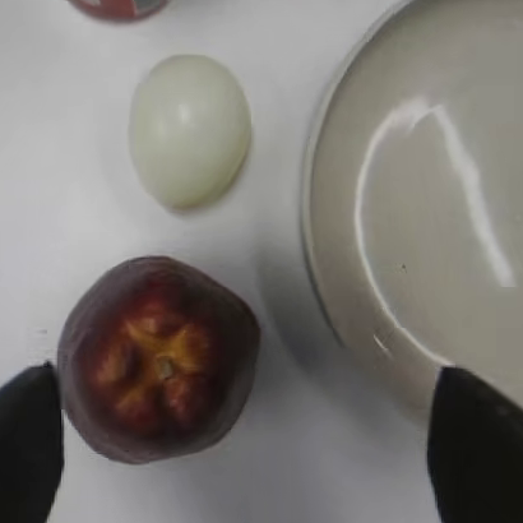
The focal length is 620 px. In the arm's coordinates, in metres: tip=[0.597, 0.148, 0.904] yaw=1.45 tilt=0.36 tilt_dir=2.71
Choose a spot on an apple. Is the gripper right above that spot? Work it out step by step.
Apple: pixel (158, 360)
Spot straight below the gripper: (223, 366)
Offset right in the image ≈ -0.016 m
Offset up in the image ≈ 0.003 m
Image right, in the arm's axes = (cos(yaw), sin(yaw)) = (cos(1.45), sin(1.45)) = (0.121, 0.993)
Image up, in the arm's axes = (-sin(yaw), cos(yaw)) = (-0.993, 0.121)
Move = offset right × image right + offset up × image up = -0.016 × (0.121, 0.993) + 0.003 × (-0.993, 0.121) = (-0.005, -0.016) m
Goal = tip + move = (0.597, 0.148) + (-0.005, -0.016) = (0.592, 0.132) m
Length of the move = √((-0.005)² + (-0.016)²) = 0.017 m
Lined up (within 0.02 m)? 0.017 < 0.02, so yes
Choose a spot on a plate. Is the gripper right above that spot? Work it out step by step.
Plate: pixel (486, 204)
Spot straight below the gripper: (223, 366)
Offset right in the image ≈ 0.110 m
Offset up in the image ≈ 0.049 m
Image right, in the arm's axes = (cos(yaw), sin(yaw)) = (cos(1.45), sin(1.45)) = (0.121, 0.993)
Image up, in the arm's axes = (-sin(yaw), cos(yaw)) = (-0.993, 0.121)
Move = offset right × image right + offset up × image up = 0.110 × (0.121, 0.993) + 0.049 × (-0.993, 0.121) = (-0.035, 0.115) m
Goal = tip + move = (0.597, 0.148) + (-0.035, 0.115) = (0.562, 0.263) m
Length of the move = √((-0.035)² + 0.115²) = 0.120 m
Lined up (within 0.02 m)? 0.120 ≥ 0.02, so no
